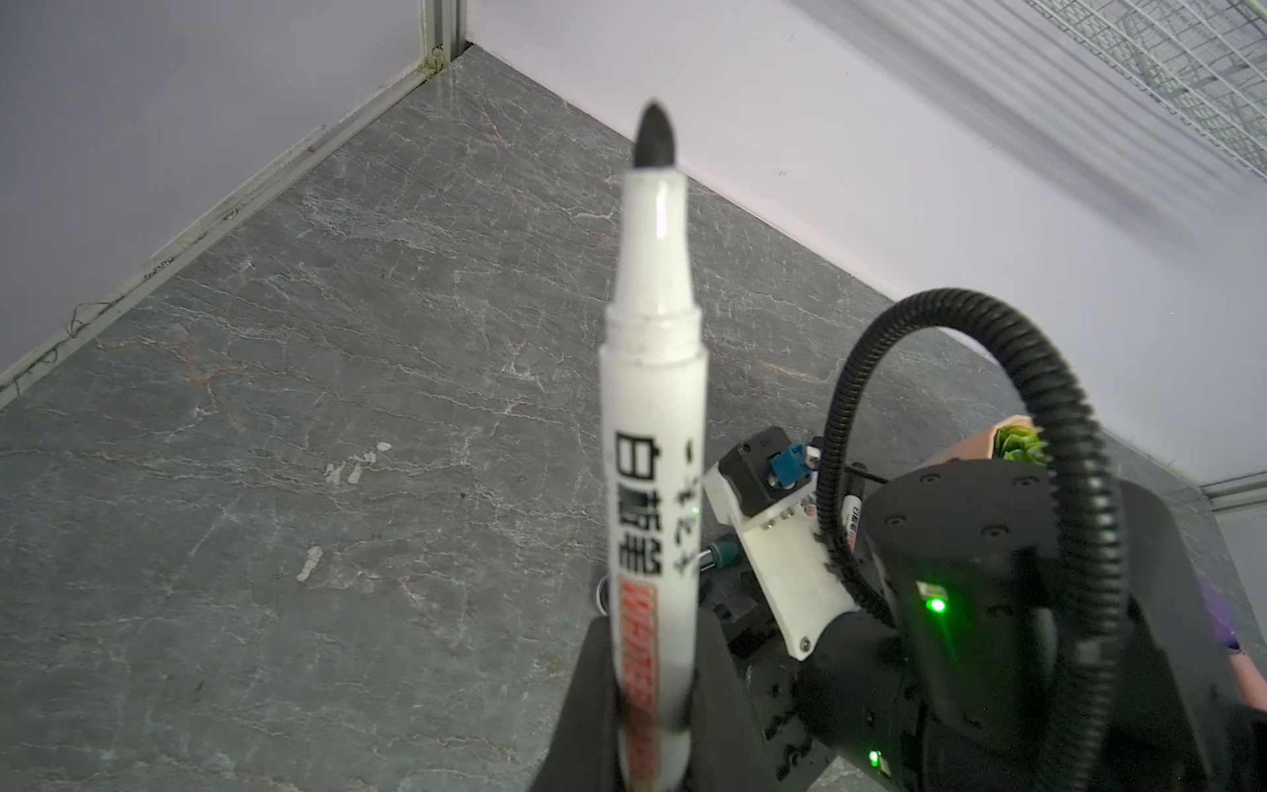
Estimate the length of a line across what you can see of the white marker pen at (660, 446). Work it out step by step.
Actual size ≈ 1.3 cm
Endpoints: (604, 449), (703, 445)
Size in the image = √((703 − 604)² + (449 − 445)²) = 99 px
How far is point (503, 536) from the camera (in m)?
0.282
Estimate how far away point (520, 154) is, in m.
0.437
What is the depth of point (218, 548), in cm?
23.2
